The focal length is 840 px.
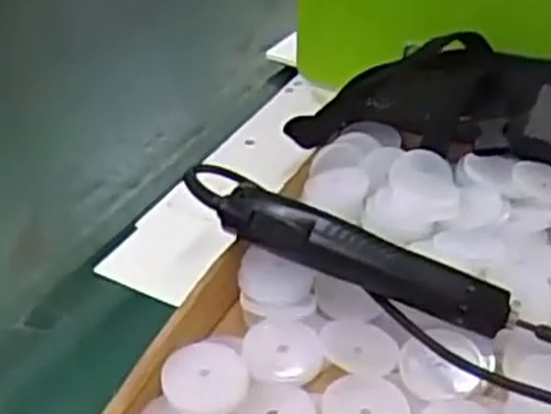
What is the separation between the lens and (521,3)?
658 millimetres

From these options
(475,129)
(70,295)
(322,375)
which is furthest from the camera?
(475,129)

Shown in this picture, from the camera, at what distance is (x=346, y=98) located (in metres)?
0.686

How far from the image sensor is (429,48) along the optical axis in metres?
0.701

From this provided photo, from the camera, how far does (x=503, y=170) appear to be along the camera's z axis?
65.3 cm

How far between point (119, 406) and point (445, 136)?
1.177 feet

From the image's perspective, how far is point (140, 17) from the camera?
1299 mm

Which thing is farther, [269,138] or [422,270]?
[269,138]

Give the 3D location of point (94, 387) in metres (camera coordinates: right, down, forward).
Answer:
(-0.115, 0.115, 0.538)

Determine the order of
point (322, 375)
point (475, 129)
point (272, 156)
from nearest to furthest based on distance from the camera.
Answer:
point (322, 375) → point (475, 129) → point (272, 156)

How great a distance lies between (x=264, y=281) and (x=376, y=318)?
0.080 m

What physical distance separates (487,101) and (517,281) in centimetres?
17.3

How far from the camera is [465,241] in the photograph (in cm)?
60.8

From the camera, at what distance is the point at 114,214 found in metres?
0.680

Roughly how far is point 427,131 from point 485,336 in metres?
0.211

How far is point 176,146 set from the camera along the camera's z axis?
2.474 ft

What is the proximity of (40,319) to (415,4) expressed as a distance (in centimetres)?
35.6

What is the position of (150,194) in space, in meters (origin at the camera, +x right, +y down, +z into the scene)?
(-0.103, -0.010, 0.698)

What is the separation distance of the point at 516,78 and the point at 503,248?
0.157m

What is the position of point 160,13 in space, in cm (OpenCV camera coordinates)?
(-17.9, -30.4, 130.5)

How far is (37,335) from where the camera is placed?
542mm

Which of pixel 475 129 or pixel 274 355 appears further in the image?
pixel 475 129

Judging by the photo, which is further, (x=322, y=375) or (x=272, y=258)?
(x=272, y=258)
